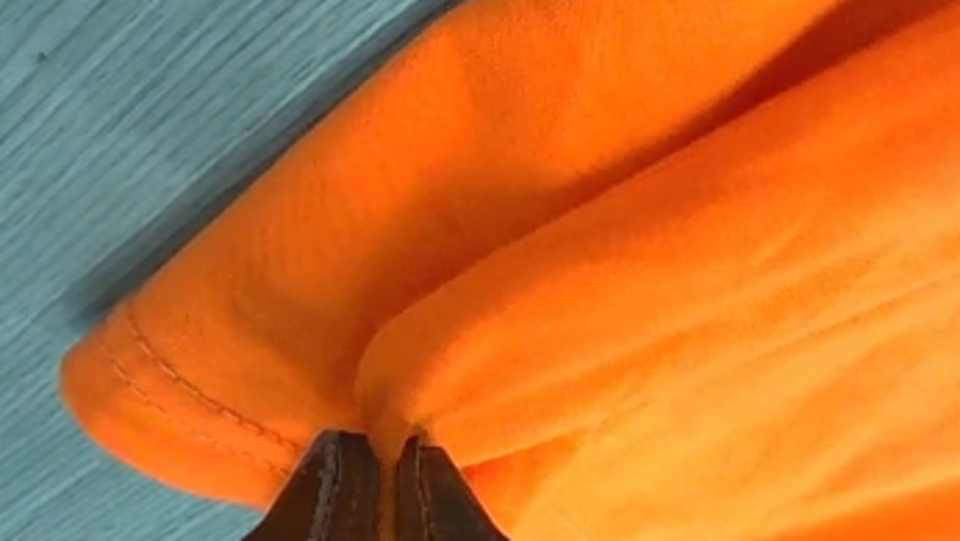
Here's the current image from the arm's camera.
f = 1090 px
Lining my fingers up with the orange cloth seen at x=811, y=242 takes a sideways move of 5.4 cm right.
